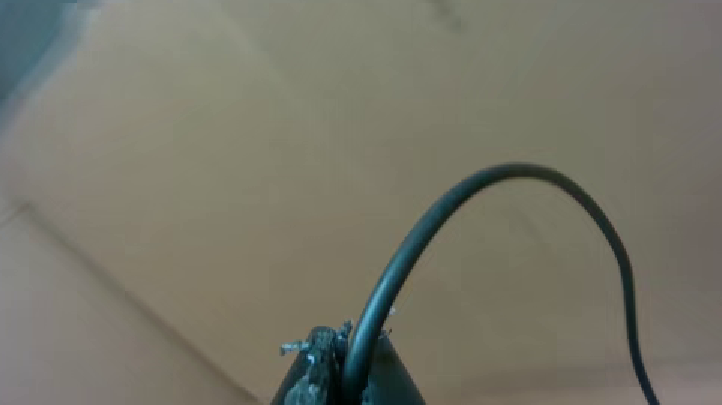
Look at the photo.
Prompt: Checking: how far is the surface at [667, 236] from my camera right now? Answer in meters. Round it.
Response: 0.48 m

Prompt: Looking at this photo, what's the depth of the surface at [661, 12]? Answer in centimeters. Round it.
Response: 35 cm

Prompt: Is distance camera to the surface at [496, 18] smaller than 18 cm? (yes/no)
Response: no

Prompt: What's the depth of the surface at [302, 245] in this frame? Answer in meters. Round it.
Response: 0.69 m

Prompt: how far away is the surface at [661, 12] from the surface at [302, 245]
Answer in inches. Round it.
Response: 20 in

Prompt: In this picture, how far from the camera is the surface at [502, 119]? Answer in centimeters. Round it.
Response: 46 cm

